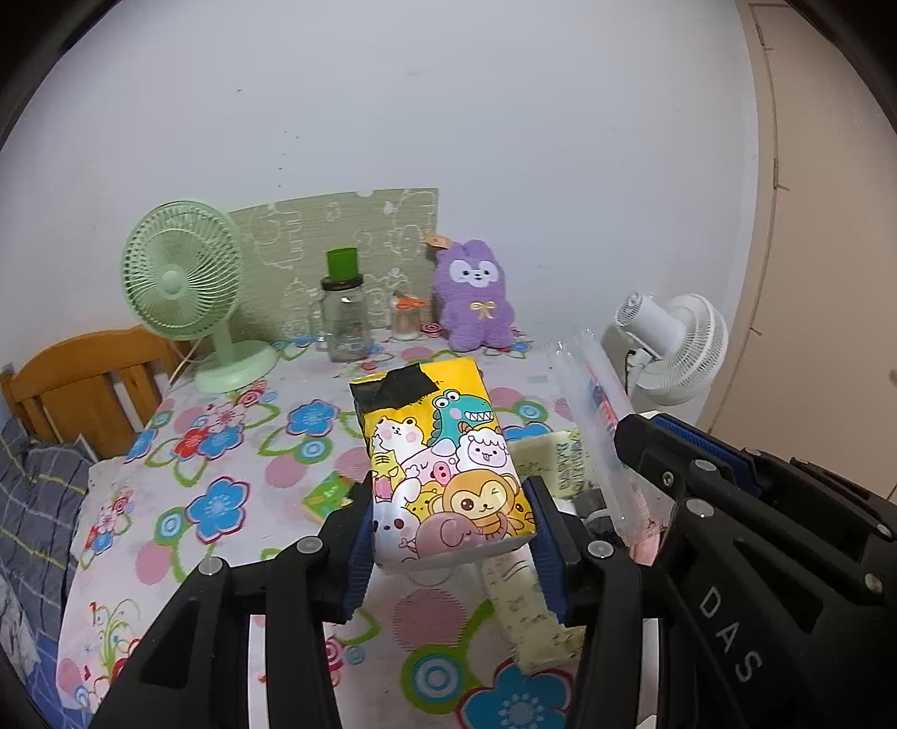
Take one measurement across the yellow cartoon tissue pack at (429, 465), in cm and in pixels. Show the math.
Physical size ~ 4.5 cm
Opposite edges: (372, 473), (509, 454)
Size in the image = sqrt((509 - 372)**2 + (473 - 454)**2) = 138 px
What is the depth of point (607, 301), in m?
0.812
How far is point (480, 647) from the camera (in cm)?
21.0
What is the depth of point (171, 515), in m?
0.282
